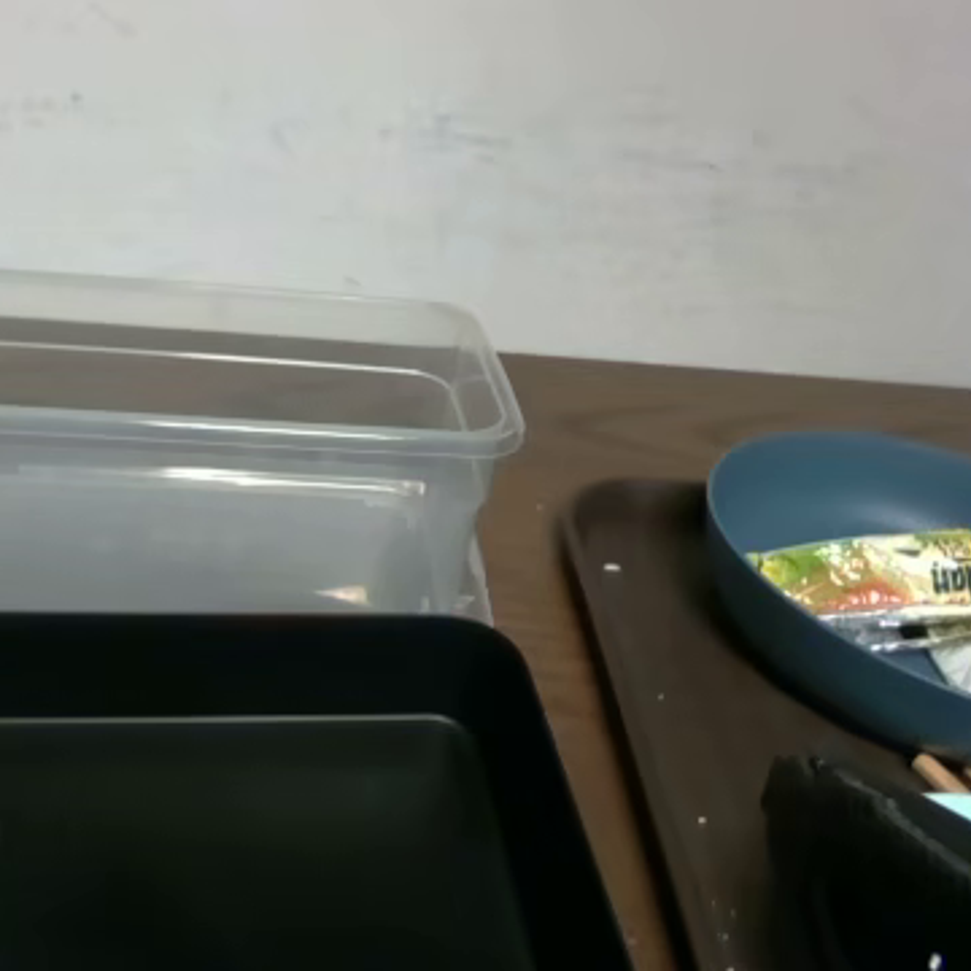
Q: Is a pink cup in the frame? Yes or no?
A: no
Q: Point to a wrapper, then give the depth in meters.
A: (x=923, y=578), 0.363 m
Q: Give the pixel coordinates of a blue bowl.
A: (x=818, y=494)
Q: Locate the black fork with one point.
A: no black fork in view
